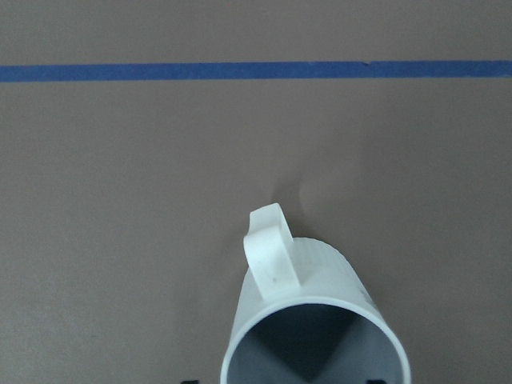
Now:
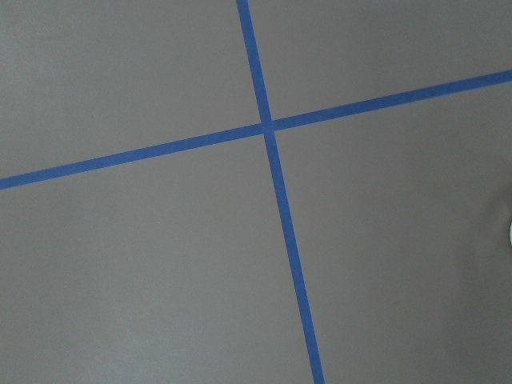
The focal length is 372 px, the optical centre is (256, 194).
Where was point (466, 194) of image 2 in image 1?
[198, 219]
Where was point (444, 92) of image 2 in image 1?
[188, 75]
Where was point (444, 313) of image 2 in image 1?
[152, 359]
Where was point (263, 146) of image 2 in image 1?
out of view
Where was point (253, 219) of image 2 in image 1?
out of view
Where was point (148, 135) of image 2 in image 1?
out of view
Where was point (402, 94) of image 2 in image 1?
[130, 66]
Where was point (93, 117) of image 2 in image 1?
out of view
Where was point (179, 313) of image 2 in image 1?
out of view
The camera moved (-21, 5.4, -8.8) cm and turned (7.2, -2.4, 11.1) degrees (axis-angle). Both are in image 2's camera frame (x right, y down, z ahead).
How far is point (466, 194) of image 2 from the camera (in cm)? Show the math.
In image 1: (198, 219)
Lens distortion: small
Without the rotation = (198, 219) rotated by (-7.2, 2.4, -11.1) degrees = (223, 275)
Disparity in x = 223 − 466 = -243 px
Pixels from centre = 223 − 256 = -33 px
Depth = (focal length × move right − pixels from centre × move ahead) ÷ disparity = (372 × (-21) − (-33) × (-8.8)) ÷ (-243) = (-7812 − 290.4) ÷ (-243) = -8102.4 ÷ (-243) = 33.3 cm
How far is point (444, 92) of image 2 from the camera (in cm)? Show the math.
In image 1: (188, 75)
Lens distortion: small
Without the rotation = (188, 75) rotated by (-7.2, 2.4, -11.1) degrees = (189, 138)
Disparity in x = 189 − 444 = -255 px
Pixels from centre = 189 − 256 = -67 px
Depth = (focal length × move right − pixels from centre × move ahead) ÷ disparity = (372 × (-21) − (-67) × (-8.8)) ÷ (-255) = (-7812 − 589.6) ÷ (-255) = -8401.6 ÷ (-255) = 32.9 cm
